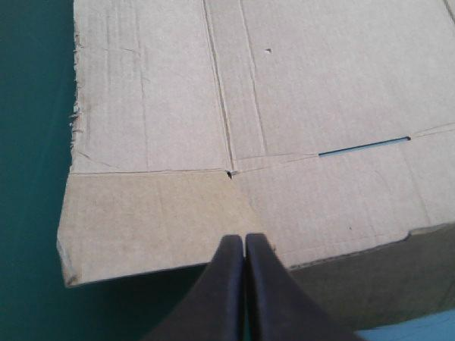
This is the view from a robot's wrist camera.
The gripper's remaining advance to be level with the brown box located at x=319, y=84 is 16.9 centimeters.
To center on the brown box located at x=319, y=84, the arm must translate right.
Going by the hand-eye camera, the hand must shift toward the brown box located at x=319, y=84 up.
